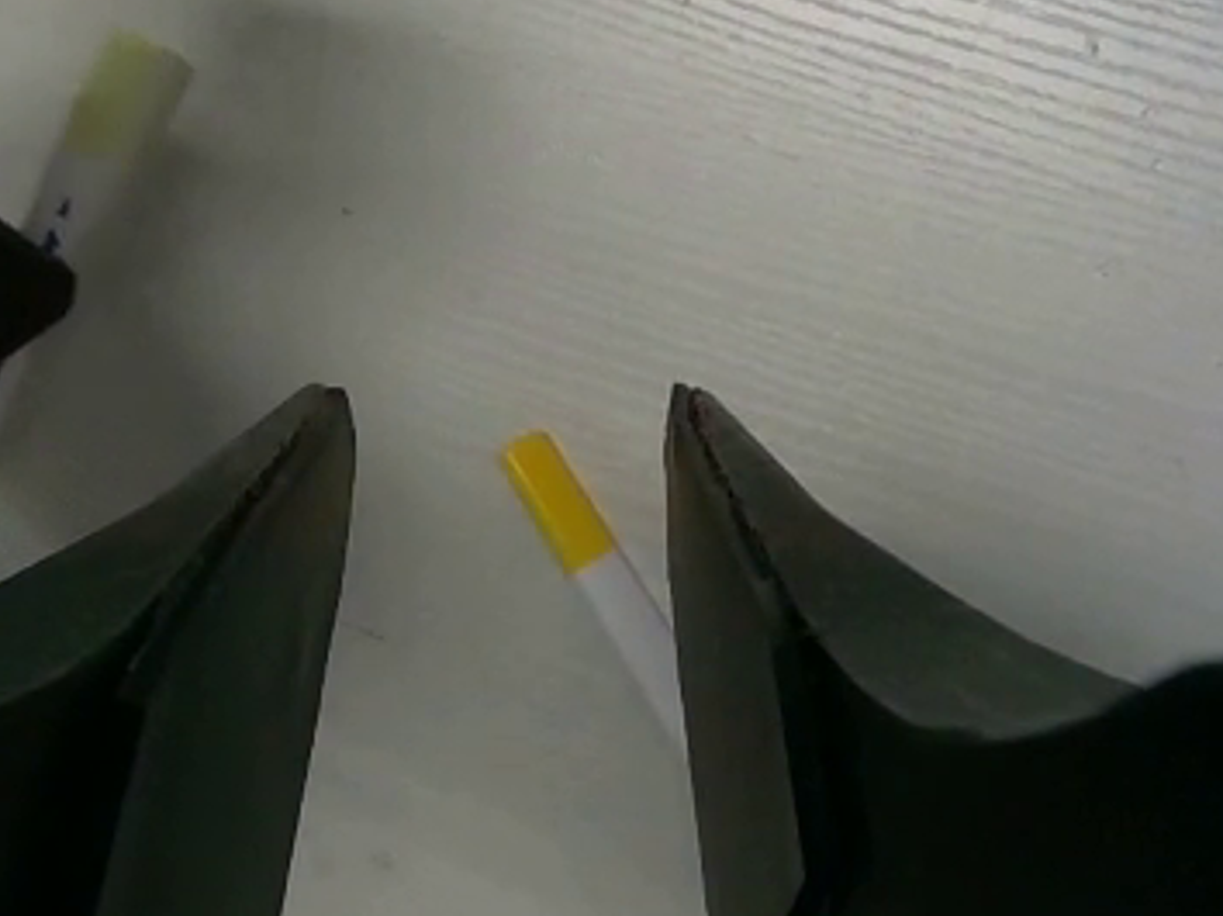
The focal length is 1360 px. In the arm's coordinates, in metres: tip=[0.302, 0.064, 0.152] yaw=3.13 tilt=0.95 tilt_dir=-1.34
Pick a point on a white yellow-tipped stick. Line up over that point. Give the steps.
White yellow-tipped stick: pixel (551, 492)
Going straight down, the gripper lands at: (747, 365)
Offset right in the image ≈ -0.042 m
Offset up in the image ≈ -0.028 m
Image right, in the arm's axes = (cos(yaw), sin(yaw)) = (cos(3.13), sin(3.13)) = (-1.000, 0.012)
Image up, in the arm's axes = (-sin(yaw), cos(yaw)) = (-0.012, -1.000)
Move = offset right · image right + offset up · image up = -0.042 · (-1.000, 0.012) + (-0.028) · (-0.012, -1.000) = (0.042, 0.027) m
New position = tip + move = (0.302, 0.064) + (0.042, 0.027) = (0.344, 0.091) m
Length of the move = √(0.042² + 0.027²) = 0.050 m
Lined up to begin with (within 0.02 m)? 0.050 ≥ 0.02, so no
